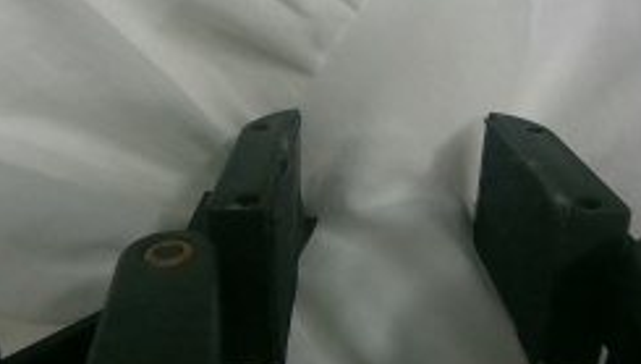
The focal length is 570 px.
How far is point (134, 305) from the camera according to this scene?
0.06 metres

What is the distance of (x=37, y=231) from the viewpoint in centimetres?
10.4

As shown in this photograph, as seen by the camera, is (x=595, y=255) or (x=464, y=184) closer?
(x=595, y=255)

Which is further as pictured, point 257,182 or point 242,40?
point 242,40

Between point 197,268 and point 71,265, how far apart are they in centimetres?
4.6

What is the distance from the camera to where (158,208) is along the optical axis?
109mm

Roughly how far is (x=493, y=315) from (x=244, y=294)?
0.04 meters

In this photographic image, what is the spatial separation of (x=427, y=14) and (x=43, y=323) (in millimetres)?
100

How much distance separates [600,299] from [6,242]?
0.317 feet

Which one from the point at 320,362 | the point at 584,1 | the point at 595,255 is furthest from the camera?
the point at 584,1

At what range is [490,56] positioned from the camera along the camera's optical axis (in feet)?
0.41

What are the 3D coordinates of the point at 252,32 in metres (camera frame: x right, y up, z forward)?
(-0.014, 0.032, 0.119)

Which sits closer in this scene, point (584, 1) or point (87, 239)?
point (87, 239)

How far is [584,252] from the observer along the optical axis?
0.07 metres

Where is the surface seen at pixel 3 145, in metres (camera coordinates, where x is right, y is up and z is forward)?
(-0.059, 0.007, 0.107)

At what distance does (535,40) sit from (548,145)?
0.05 metres

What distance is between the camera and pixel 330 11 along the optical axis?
0.414 feet

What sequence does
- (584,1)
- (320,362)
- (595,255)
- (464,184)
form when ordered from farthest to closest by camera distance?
(584,1) > (464,184) > (320,362) > (595,255)

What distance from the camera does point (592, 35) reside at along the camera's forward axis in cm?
13.4

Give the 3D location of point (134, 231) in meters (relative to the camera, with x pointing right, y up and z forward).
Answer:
(-0.034, -0.009, 0.107)

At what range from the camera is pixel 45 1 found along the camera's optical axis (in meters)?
0.11

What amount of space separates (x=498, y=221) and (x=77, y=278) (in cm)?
7.4

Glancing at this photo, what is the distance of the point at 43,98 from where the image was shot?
0.11 m
